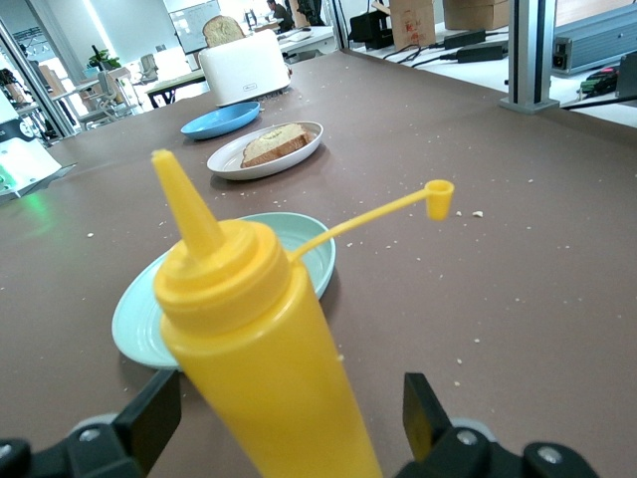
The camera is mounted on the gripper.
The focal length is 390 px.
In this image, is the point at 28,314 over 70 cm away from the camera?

No

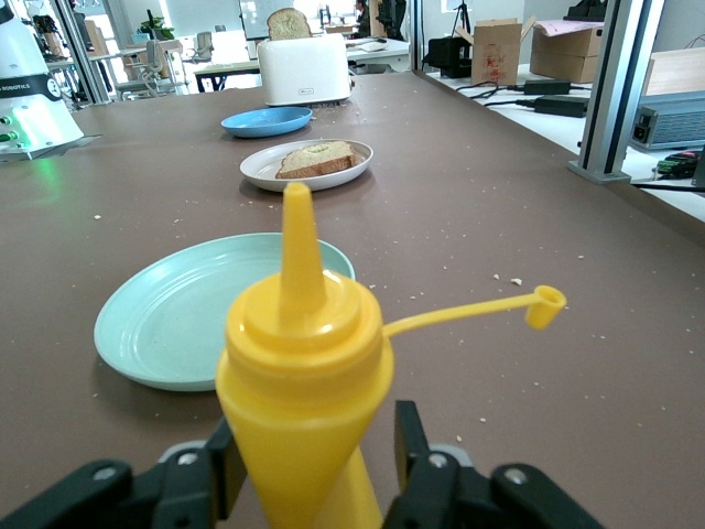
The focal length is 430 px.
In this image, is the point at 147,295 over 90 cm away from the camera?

No

